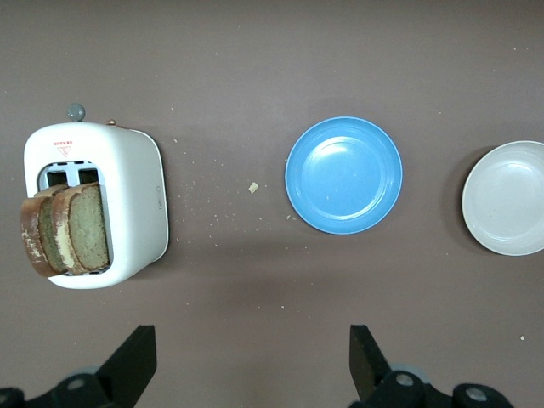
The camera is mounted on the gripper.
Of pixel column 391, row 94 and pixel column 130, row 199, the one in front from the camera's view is pixel column 130, row 199.
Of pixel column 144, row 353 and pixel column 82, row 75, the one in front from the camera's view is pixel column 144, row 353.
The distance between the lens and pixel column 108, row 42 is 555mm.
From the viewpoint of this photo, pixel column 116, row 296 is 610mm away.
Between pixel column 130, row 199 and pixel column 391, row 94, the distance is 453mm.
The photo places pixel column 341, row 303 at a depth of 608mm.
